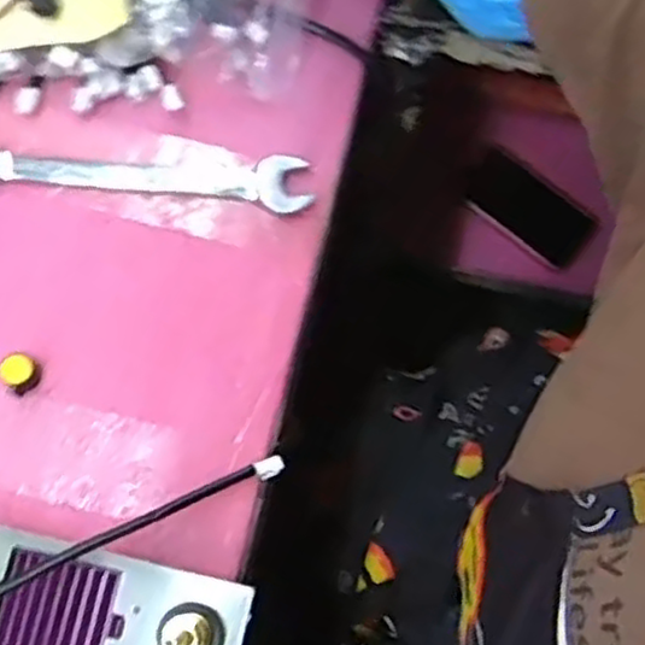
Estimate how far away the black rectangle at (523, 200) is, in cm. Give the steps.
Opposite edges: (472, 166), (583, 249)
Actual span ≈ 14.5 cm
Span in the image = sqrt((583 - 472)^2 + (249 - 166)^2) = 139 px
Focal length ≈ 850 px
Distance = focal length * actual span / span in the image = 850 * 14.5 / 139 = 88.7 cm
